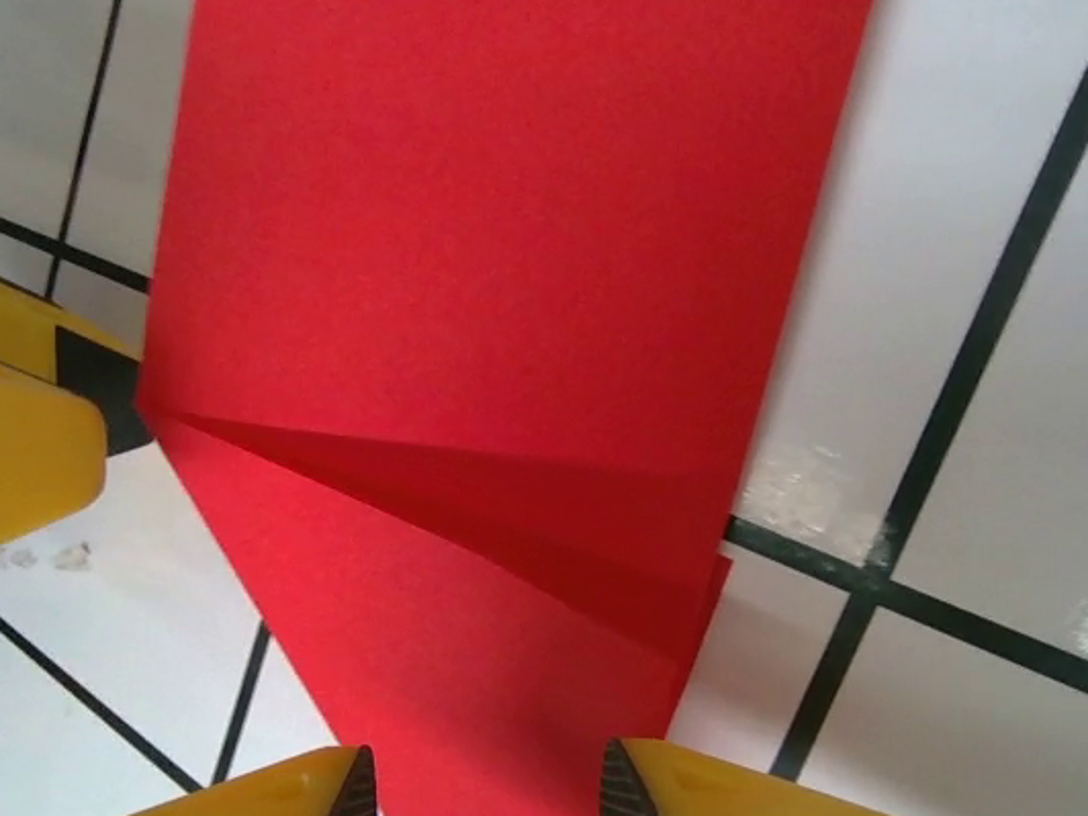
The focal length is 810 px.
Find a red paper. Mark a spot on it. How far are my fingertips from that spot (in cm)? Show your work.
Where the fingertips would meet: pixel (489, 785), depth: about 9.3 cm
Red paper: pixel (483, 242), depth: about 13.3 cm
Ahead = object depth - fingertip depth = 13.3 - 9.3 = 4.0 cm
Right of the fingertips: about 0.0 cm
Down from the fingertips: about -7.5 cm
Straight-line distance = sqrt(ahead^2 + right^2 + down^2) = sqrt(4.0^2 + 0.0^2 + (-7.5)^2) = 8.5 cm
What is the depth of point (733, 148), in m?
0.120
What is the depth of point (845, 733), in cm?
11.4
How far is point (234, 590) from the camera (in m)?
0.173
